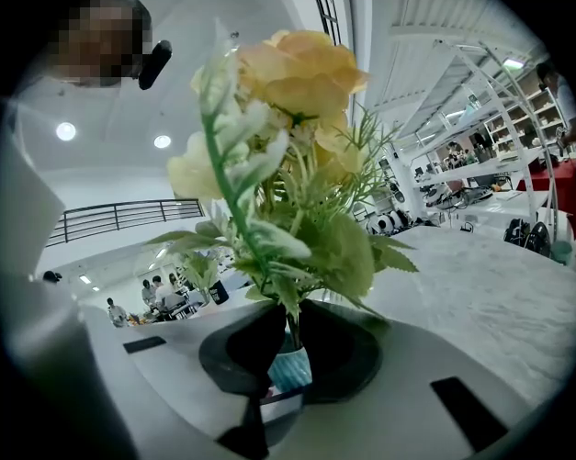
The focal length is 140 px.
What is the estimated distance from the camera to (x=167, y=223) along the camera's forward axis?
11.938 ft

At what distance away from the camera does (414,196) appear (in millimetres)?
1843

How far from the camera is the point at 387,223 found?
230.4 cm

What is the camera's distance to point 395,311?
179mm

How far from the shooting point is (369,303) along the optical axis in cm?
23.6

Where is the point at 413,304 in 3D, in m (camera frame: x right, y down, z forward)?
(0.214, 0.127, 0.167)

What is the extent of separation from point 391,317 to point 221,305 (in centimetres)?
72.2

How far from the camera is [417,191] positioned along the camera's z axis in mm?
1815

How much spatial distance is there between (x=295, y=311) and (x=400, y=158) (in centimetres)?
287.5

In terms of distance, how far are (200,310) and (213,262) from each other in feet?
2.003

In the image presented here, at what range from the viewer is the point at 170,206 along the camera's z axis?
3.995 meters

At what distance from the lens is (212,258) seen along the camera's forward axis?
0.292 m

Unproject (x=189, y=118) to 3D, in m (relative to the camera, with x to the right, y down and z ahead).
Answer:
(-3.434, -3.850, 3.490)

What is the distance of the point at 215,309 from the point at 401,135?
3.045 metres

